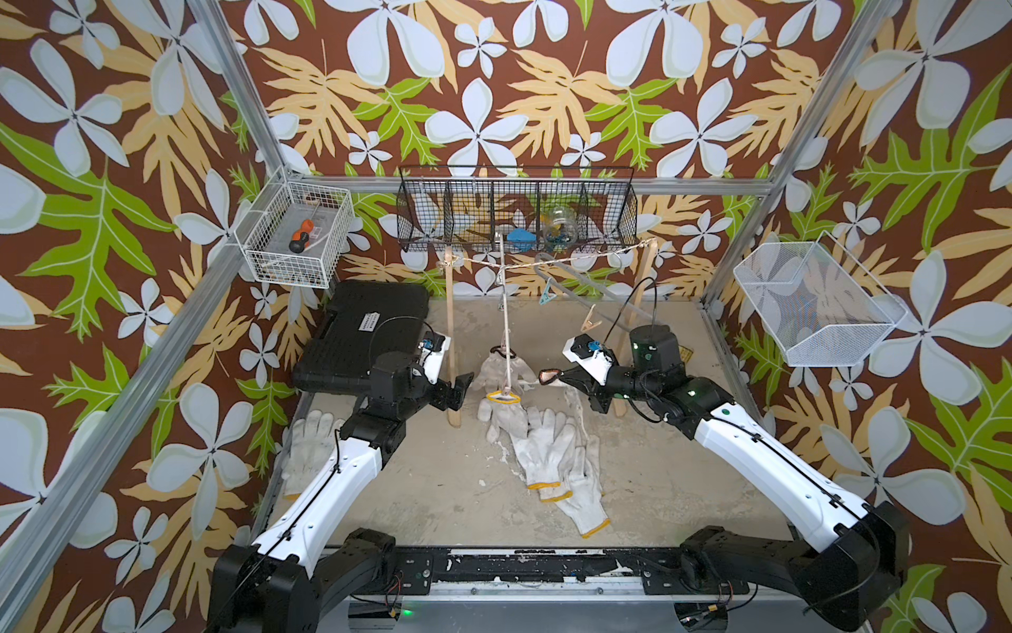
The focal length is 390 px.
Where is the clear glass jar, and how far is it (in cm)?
(562, 231), 99.5 cm
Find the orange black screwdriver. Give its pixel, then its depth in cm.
(301, 239), 81.1 cm
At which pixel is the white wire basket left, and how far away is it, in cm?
(297, 232), 81.7 cm
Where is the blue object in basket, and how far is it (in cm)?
(519, 238), 95.9 cm
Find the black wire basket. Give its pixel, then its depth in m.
(477, 208), 1.007 m
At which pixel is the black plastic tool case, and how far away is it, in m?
(349, 345), 1.034 m
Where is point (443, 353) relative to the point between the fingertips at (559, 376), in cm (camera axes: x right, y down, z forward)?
-21.9, -4.6, -4.0
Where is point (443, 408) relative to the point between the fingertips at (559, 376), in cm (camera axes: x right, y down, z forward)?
-22.2, 5.8, -1.8
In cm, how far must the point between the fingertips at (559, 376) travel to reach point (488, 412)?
23.5
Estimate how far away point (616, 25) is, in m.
0.72
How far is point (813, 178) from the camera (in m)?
0.85
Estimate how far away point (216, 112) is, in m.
0.74
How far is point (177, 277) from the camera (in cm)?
64.1
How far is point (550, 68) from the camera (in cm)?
76.9
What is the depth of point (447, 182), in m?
0.93
